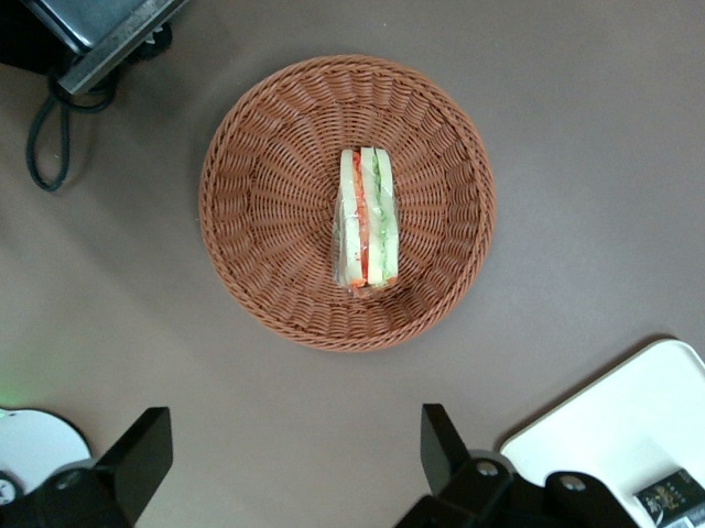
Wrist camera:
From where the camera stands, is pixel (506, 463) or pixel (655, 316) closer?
pixel (506, 463)

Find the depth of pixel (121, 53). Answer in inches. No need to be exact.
15

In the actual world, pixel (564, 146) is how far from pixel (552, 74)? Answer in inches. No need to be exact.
3

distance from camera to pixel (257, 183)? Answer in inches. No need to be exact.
18

